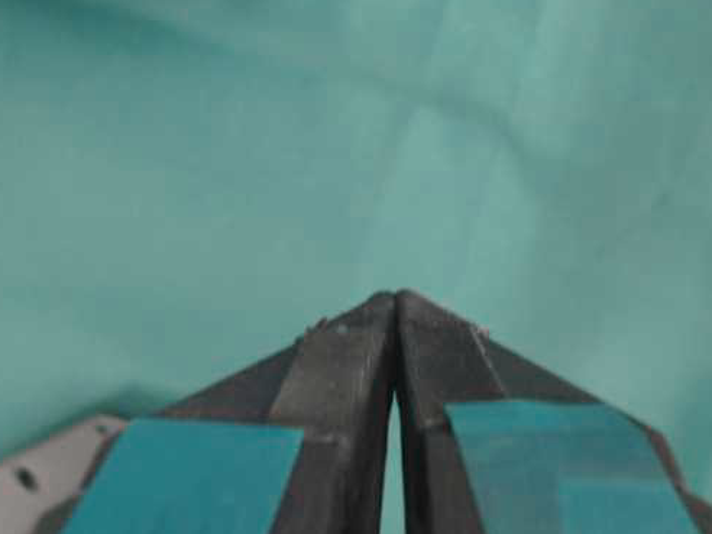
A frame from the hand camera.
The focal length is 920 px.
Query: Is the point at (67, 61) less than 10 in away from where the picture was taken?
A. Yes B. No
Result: B.
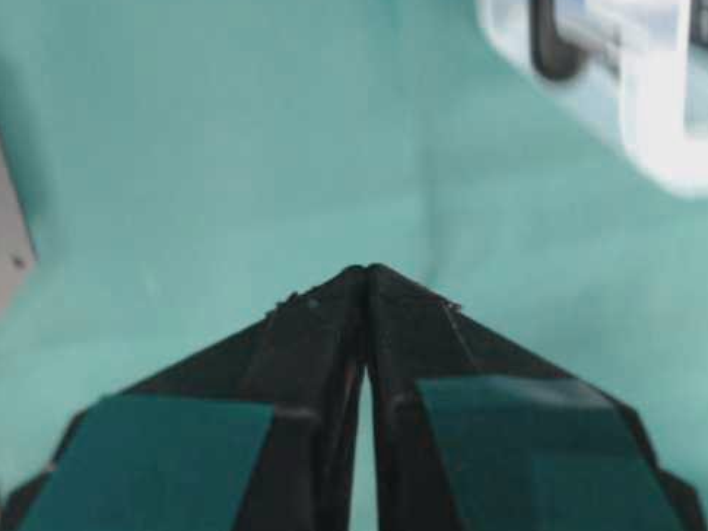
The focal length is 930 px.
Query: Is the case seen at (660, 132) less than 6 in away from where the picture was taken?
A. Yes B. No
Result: B.
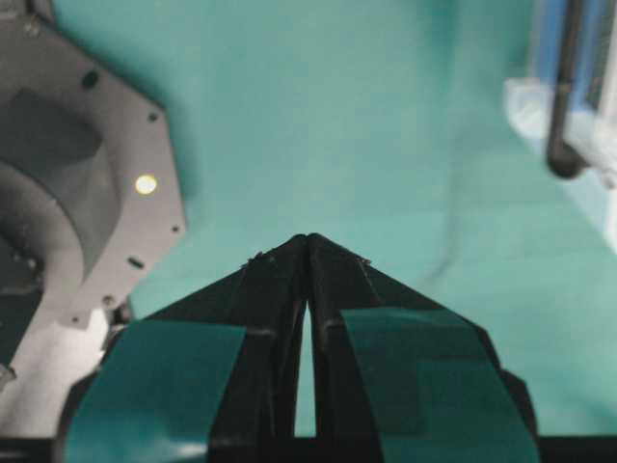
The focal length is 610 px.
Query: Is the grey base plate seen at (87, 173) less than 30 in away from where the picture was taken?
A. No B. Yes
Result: B.
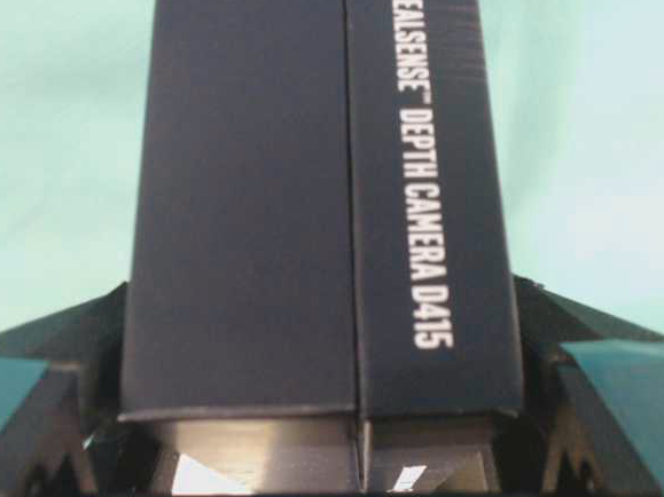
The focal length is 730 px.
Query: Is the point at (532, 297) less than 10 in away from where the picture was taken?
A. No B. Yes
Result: B.
